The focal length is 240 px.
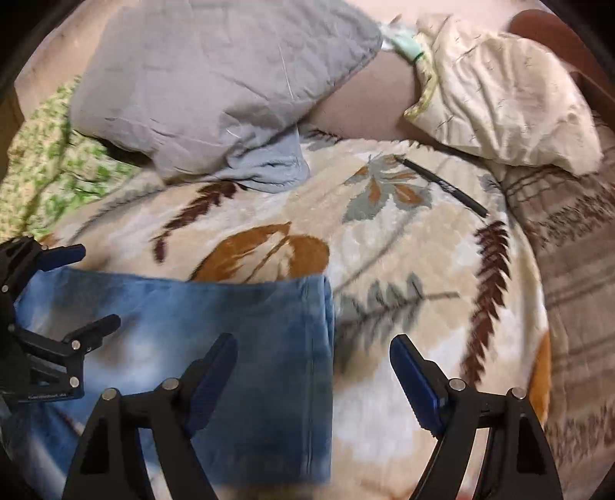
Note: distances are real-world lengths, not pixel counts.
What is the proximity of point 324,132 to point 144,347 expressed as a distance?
0.375m

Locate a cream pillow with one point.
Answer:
(500,100)

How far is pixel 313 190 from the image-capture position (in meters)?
0.253

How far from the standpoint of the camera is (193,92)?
18.2cm

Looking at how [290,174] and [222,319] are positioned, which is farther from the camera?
[290,174]

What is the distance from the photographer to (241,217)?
233mm

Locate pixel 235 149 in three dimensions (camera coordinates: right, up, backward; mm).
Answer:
(-89, 142, -242)

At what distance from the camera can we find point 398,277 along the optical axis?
203 millimetres

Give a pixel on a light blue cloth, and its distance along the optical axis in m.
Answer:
[269,169], 0.264 m

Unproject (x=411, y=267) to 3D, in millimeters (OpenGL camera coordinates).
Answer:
(95, 4, -208)

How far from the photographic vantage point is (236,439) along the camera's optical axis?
0.399 feet

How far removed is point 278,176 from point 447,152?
0.940ft

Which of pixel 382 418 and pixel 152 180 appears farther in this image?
pixel 152 180

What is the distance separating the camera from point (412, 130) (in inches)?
12.23

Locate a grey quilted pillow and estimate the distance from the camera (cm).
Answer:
[215,81], 18.2 cm

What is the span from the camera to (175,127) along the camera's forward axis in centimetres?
19.7

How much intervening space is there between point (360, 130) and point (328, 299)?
298 mm

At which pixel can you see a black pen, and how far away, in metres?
[442,187], 0.266 metres

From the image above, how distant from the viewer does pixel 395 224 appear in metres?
0.232

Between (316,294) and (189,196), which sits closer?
(316,294)

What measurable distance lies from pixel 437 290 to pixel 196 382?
0.668ft
